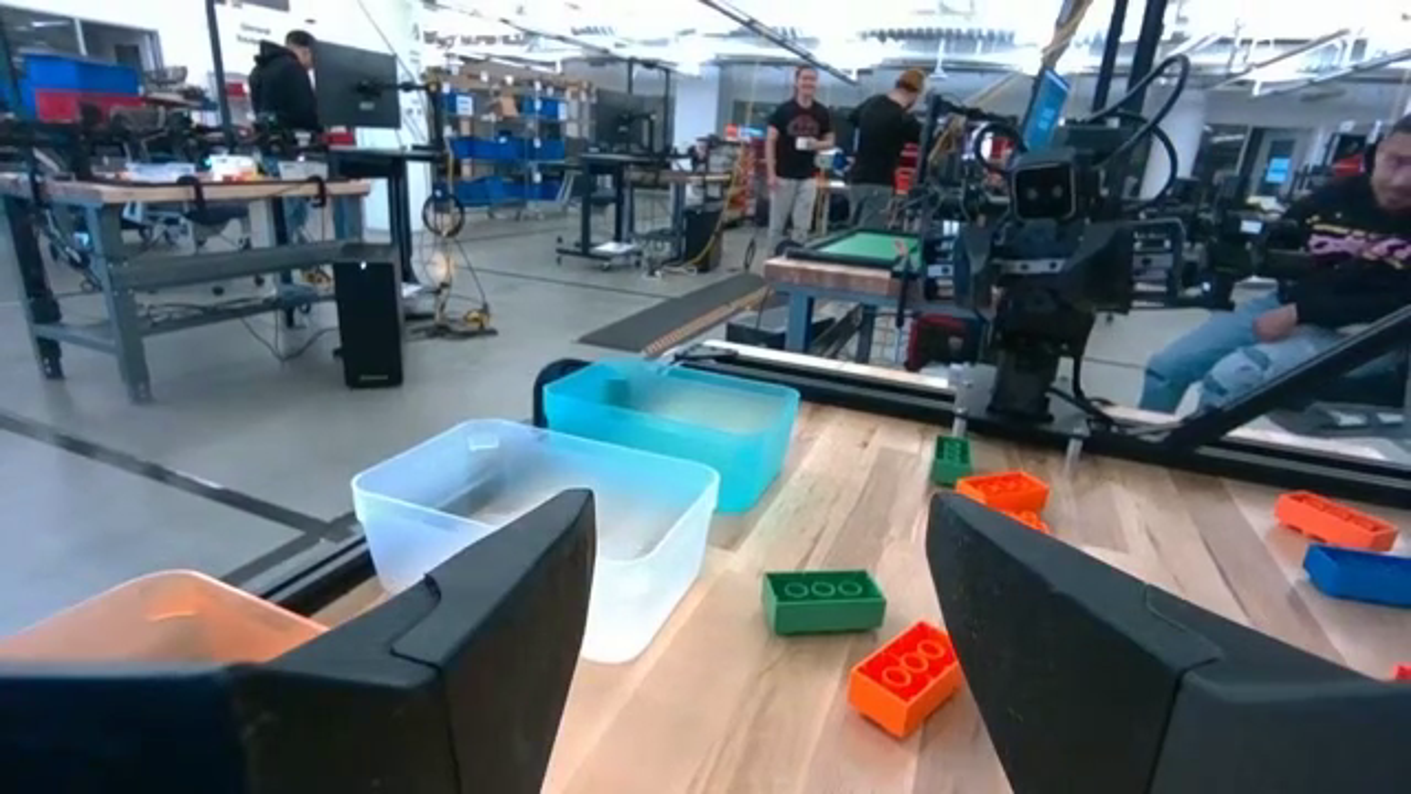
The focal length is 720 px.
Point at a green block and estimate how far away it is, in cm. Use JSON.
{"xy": [821, 603], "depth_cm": 39.2}
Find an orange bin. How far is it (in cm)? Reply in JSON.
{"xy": [173, 616], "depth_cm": 30.6}
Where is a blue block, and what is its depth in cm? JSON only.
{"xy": [1354, 574], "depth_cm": 46.1}
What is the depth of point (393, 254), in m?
2.999
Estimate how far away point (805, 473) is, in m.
0.601
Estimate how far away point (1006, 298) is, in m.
0.637
